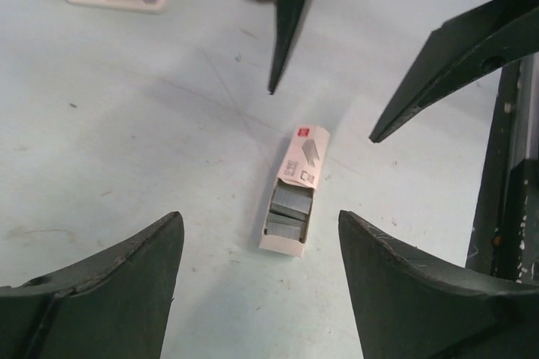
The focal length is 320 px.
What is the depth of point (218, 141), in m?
0.262
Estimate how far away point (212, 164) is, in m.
0.249
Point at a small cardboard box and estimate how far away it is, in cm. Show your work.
Location: (283, 239)
Opposite edges: (274, 184), (314, 193)
Span in the image = sqrt((314 - 274)^2 + (193 - 184)^2) = 41 px
True span: about 2.9 cm
Depth = focal length * true span / span in the image = 320 * 2.9 / 41 = 22.6 cm
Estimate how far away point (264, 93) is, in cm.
30.0
